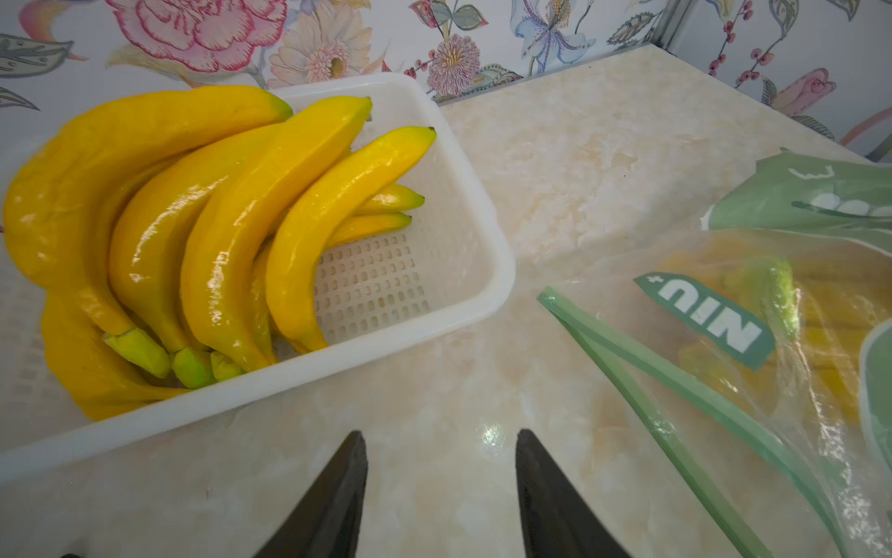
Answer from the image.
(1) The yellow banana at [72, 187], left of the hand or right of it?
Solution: left
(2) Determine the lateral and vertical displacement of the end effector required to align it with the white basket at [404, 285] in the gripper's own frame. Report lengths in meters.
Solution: 0.036 m to the left, 0.058 m down
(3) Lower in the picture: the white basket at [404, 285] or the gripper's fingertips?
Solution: the gripper's fingertips
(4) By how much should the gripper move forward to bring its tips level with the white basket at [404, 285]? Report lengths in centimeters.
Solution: 19.8 cm
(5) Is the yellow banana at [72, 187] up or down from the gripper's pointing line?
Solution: up
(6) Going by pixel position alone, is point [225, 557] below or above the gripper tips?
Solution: below
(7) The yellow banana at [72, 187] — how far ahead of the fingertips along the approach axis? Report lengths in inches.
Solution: 4.1 in
